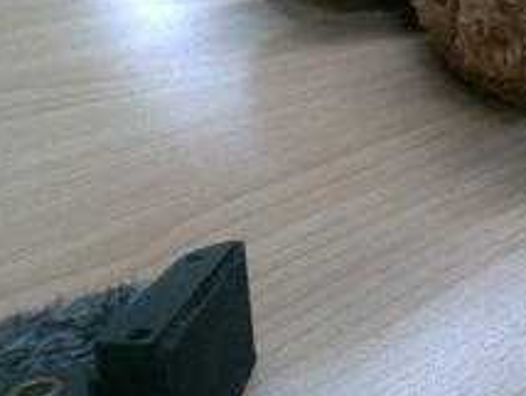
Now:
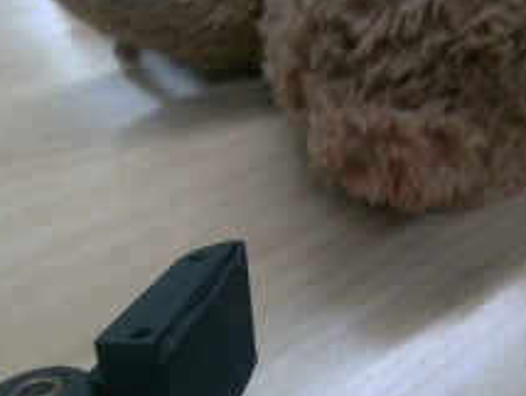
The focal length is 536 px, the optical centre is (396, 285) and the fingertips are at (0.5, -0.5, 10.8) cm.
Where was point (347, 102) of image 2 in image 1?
out of view
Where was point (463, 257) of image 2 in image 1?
out of view
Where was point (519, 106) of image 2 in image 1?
out of view
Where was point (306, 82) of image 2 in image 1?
out of view
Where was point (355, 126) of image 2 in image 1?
out of view
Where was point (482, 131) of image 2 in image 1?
out of view
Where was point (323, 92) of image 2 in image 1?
out of view
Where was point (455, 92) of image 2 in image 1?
out of view
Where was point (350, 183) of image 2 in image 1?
[491, 51]
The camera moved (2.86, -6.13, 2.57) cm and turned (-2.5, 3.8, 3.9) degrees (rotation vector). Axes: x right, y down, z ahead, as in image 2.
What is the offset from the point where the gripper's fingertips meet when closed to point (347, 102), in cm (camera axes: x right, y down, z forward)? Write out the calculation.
Same point in image 1: out of view, so can't triangulate
Depth ≈ 15.6 cm
Right of the camera = (x − centre x) × depth ÷ focal length = (347 − 396) × 15.6 ÷ 536 = -1.4 cm
Down from the camera = (y − centre y) × depth ÷ focal length = (102 − 285) × 15.6 ÷ 536 = -5.3 cm
From the fingertips = (right, down, depth) − fingertips = (-1.4, -5.3, 15.6) − (0.5, -0.5, 10.8) = (-1.9, -4.8, 4.8) cm
Would closing now pinch that exact spot? no
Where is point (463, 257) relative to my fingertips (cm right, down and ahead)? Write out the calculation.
Same point in image 1: out of view, so can't triangulate
Depth ≈ 20.4 cm
Right of the camera = (x − centre x) × depth ÷ focal length = (463 − 396) × 20.4 ÷ 536 = 2.5 cm
Down from the camera = (y − centre y) × depth ÷ focal length = (257 − 285) × 20.4 ÷ 536 = -1.1 cm
From the fingertips = (right, down, depth) − fingertips = (2.5, -1.1, 20.4) − (0.5, -0.5, 10.8) = (2.0, -0.6, 9.6) cm
Would closing now pinch that exact spot? no
